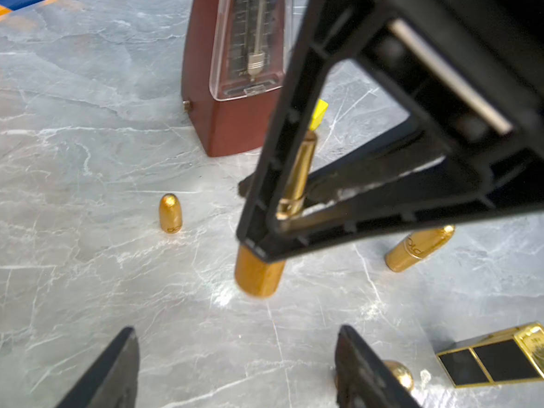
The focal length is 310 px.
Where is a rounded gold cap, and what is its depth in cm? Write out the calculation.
Location: (259, 276)
Edges: (235, 265), (279, 282)
Apparent size = √((279 − 235)² + (282 − 265)²) = 47 px
Physical size ≈ 1.6 cm
Depth = focal length × physical size / apparent size = 310 × 1.6 / 47 = 10.6 cm
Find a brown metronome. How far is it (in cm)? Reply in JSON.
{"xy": [240, 19], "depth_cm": 24.4}
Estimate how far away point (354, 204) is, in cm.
8.7
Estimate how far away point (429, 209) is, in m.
0.074
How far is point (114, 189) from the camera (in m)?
0.288
